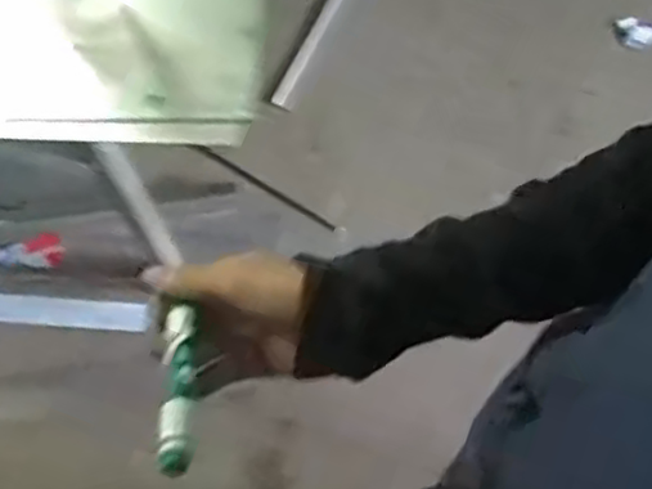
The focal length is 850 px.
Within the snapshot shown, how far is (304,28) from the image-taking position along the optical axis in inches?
67.71

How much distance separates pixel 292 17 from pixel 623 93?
0.654 meters

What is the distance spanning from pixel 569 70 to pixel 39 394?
1176mm

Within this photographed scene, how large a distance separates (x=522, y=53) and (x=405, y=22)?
0.775ft

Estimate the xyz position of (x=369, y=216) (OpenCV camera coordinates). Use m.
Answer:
(0.083, -0.052, 1.616)

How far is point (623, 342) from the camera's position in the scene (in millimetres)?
453

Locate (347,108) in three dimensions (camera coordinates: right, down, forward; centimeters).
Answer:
(4.2, -26.5, 166.5)

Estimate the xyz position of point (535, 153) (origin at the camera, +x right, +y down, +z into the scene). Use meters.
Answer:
(0.407, -0.176, 1.664)

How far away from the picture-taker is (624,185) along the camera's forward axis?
48.8 cm

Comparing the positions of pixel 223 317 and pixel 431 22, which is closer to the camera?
pixel 223 317

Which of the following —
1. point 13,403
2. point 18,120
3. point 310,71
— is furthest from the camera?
point 310,71

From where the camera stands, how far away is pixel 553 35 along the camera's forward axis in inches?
65.88

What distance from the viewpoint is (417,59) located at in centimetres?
167.5

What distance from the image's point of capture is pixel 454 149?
1.649m

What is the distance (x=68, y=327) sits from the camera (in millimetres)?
1576

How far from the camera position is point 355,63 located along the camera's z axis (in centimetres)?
167.1

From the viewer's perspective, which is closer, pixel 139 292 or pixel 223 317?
pixel 223 317

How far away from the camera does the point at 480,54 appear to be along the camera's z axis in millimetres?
1685

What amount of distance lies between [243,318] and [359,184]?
114.5cm

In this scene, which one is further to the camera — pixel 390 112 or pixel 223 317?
pixel 390 112

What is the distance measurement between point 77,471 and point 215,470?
0.806 ft

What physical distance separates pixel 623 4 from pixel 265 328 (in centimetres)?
141.8

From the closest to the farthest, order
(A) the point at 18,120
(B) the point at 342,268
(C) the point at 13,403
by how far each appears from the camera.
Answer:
1. (B) the point at 342,268
2. (A) the point at 18,120
3. (C) the point at 13,403
